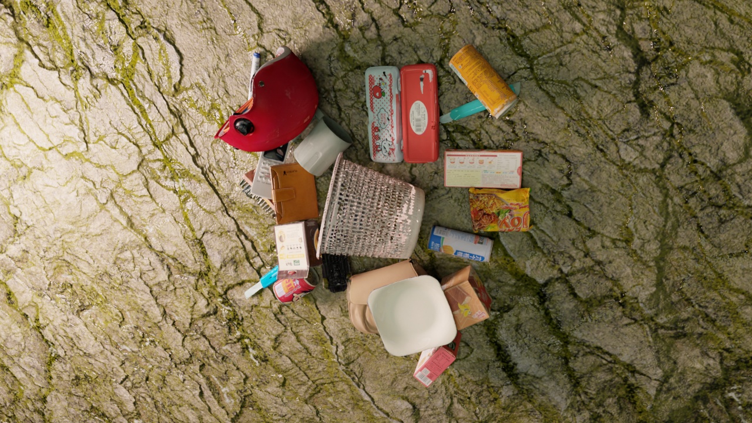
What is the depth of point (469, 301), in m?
1.129
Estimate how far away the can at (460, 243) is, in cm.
115.6
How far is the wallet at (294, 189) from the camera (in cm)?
119.5
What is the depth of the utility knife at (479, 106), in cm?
108.3
